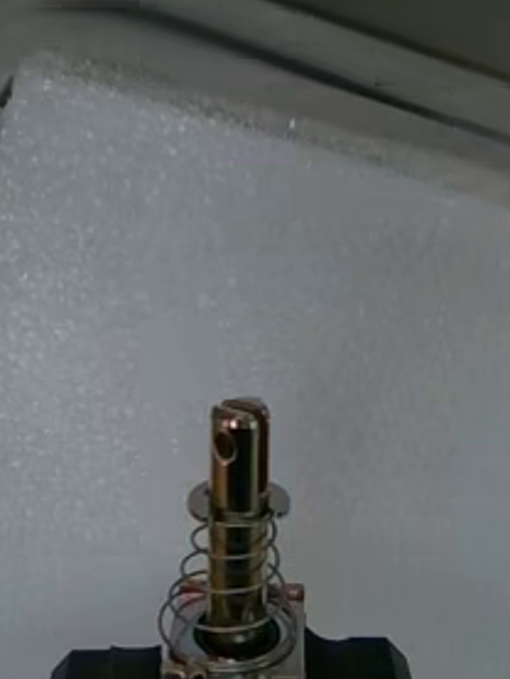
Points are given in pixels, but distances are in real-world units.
what is distance between point x=236, y=601 and point x=172, y=84
A rough figure will do. Tell me briefly.

Point x=236, y=601 and point x=172, y=84 are 6 cm apart.

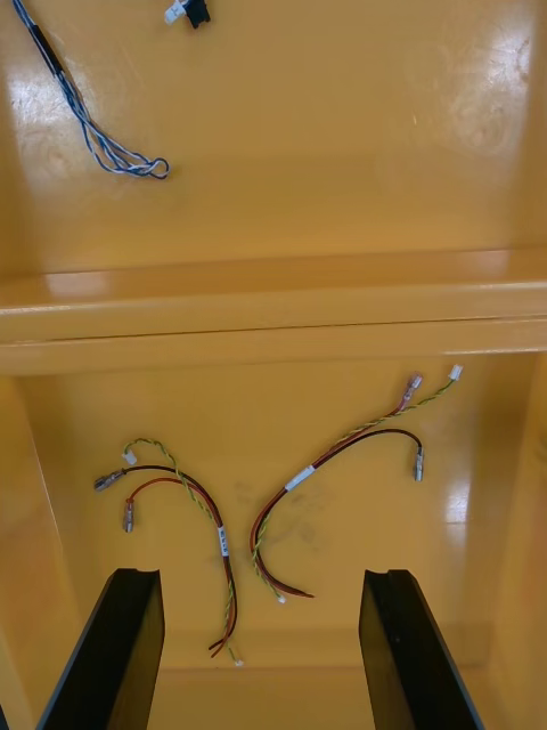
what is distance between point x=312, y=143 and point x=119, y=486
A rough figure will do. Tell me briefly.

Point x=312, y=143 and point x=119, y=486 are 23 cm apart.

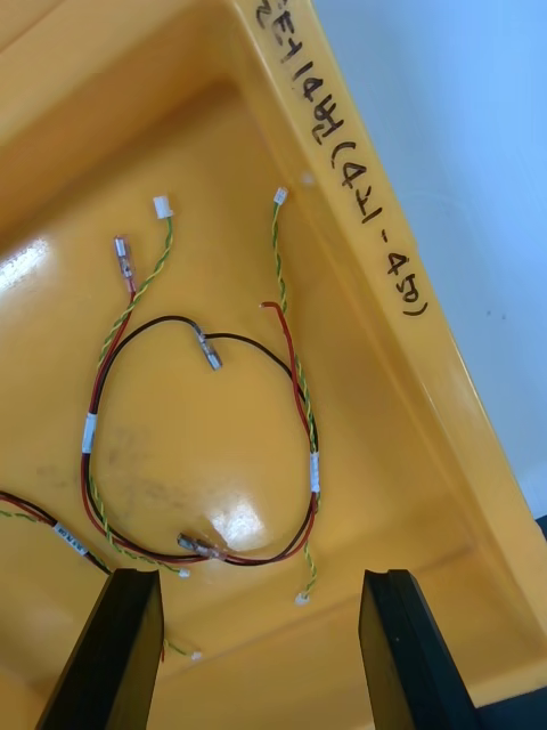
what is distance between point x=269, y=142 and point x=63, y=226
A rough figure will do. Tell me briefly.

Point x=269, y=142 and point x=63, y=226 are 9 cm apart.

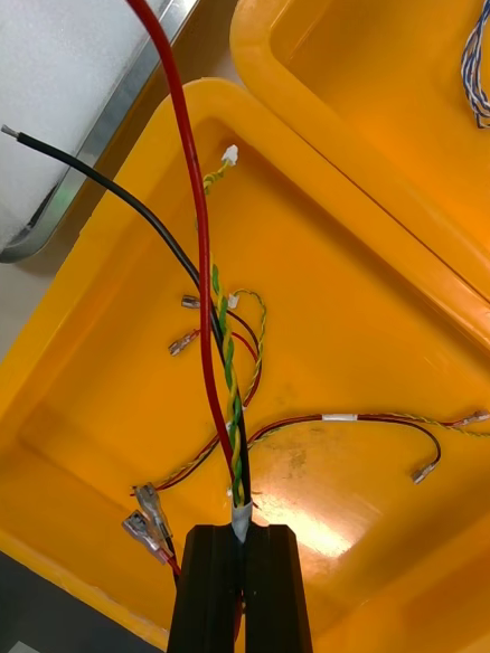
what is distance between point x=322, y=379 and point x=437, y=513
A rough figure will do. Tell me briefly.

Point x=322, y=379 and point x=437, y=513 are 14 cm apart.

